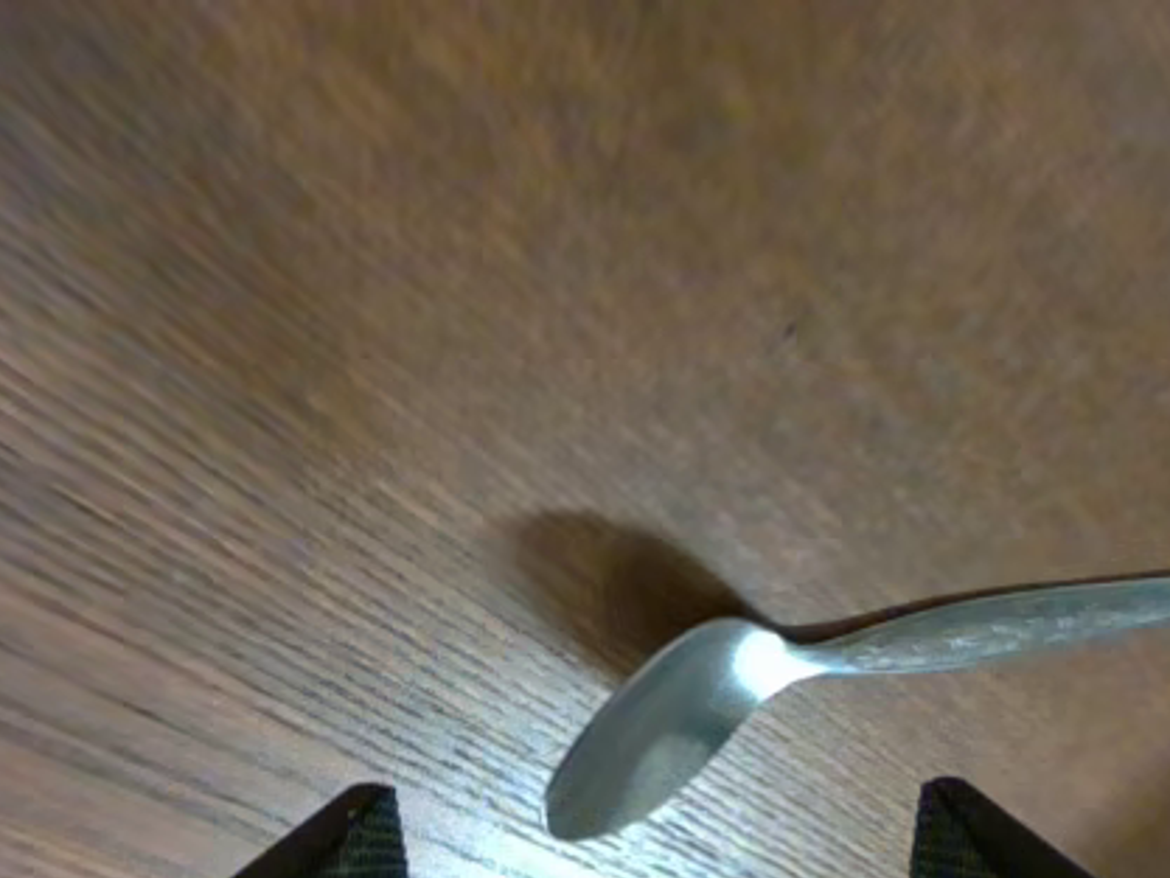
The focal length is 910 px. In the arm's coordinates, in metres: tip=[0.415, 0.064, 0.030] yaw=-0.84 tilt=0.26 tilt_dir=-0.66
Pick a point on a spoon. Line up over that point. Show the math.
Spoon: at (677, 711)
Where the gripper would land: (605, 684)
Error right in the picture ≈ 0.011 m
Error up in the picture ≈ -0.009 m
Picture right, in the arm's axes = (cos(yaw), sin(yaw)) = (cos(-0.84), sin(-0.84)) = (0.667, -0.745)
Picture up, in the arm's axes = (-sin(yaw), cos(yaw)) = (0.745, 0.667)
Move = error right × picture right + error up × picture up = 0.011 × (0.667, -0.745) + (-0.009) × (0.745, 0.667) = (0.001, -0.014) m
Target = tip + move = (0.415, 0.064) + (0.001, -0.014) = (0.416, 0.050) m
Length of the move = √(0.001² + (-0.014)²) = 0.014 m
Lined up before moving (within 0.02 m)? 0.014 < 0.02, so yes
